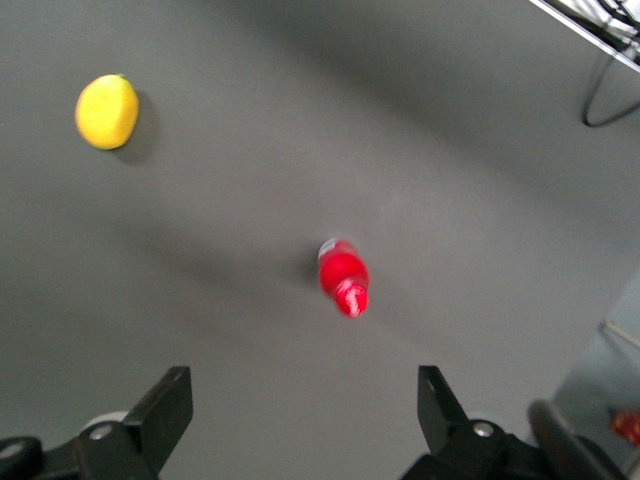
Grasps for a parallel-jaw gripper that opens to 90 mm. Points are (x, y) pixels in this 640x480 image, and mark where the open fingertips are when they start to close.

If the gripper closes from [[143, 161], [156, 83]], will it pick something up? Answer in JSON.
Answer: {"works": false, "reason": "misses"}

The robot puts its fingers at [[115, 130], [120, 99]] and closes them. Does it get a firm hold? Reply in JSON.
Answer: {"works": false, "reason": "too_narrow"}

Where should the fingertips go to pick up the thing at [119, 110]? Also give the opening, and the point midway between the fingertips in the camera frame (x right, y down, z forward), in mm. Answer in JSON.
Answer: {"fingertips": [[107, 153], [120, 74]], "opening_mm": 90, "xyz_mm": [-242, -145, 438]}

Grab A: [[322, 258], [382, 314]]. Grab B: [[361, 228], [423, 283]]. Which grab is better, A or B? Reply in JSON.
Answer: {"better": "A", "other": "misses"}

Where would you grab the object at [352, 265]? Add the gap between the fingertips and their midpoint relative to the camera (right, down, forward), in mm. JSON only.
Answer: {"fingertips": [[318, 293], [378, 285]], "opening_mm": 53, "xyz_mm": [21, 42, 337]}

